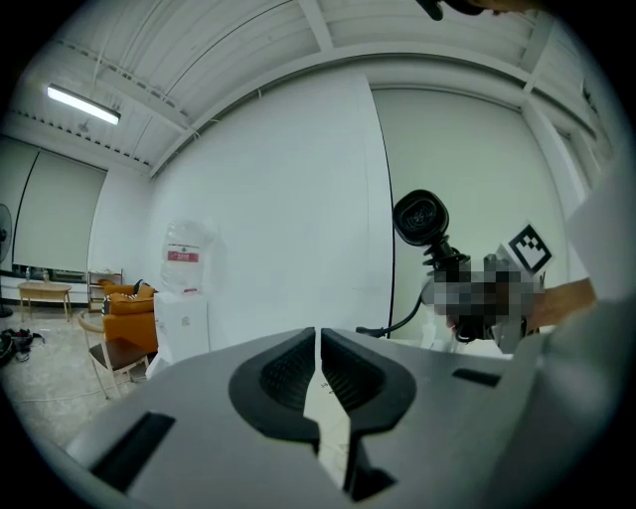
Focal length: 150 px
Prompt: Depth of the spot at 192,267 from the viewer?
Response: around 31.6 in

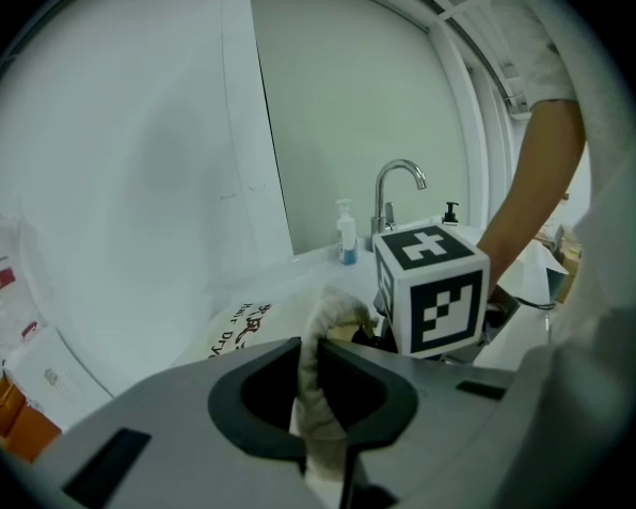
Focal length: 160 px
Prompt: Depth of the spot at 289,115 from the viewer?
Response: around 19.0 in

